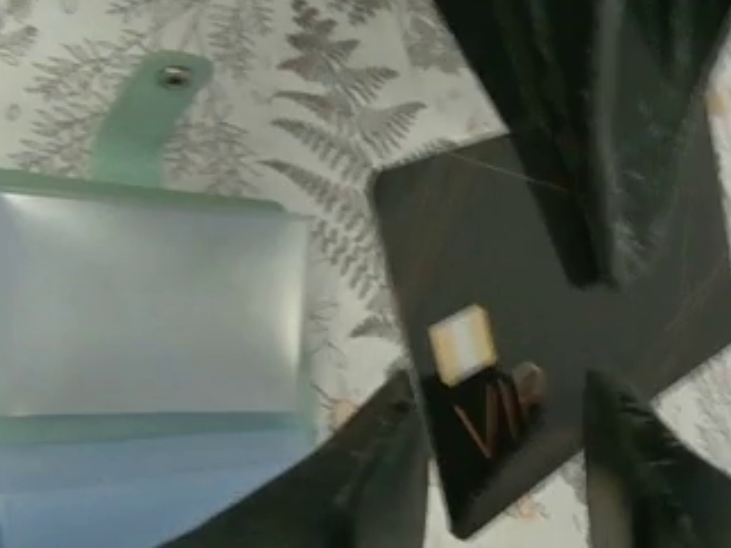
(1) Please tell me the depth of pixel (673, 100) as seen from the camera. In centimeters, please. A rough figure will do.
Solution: Close to 16 cm.
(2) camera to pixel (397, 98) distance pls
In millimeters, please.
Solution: Somewhere near 402 mm.
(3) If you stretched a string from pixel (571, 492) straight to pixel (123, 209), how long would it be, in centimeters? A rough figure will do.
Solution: Just about 21 cm.
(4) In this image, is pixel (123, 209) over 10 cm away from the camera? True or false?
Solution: True.
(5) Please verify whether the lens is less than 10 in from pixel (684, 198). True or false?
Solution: True.
